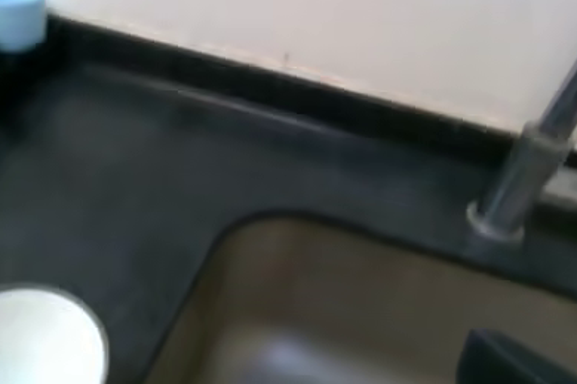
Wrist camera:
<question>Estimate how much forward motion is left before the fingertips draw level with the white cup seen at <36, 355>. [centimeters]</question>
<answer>6.2 cm</answer>
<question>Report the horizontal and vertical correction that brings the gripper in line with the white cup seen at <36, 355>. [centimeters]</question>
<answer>left by 7.7 cm, down by 8.3 cm</answer>
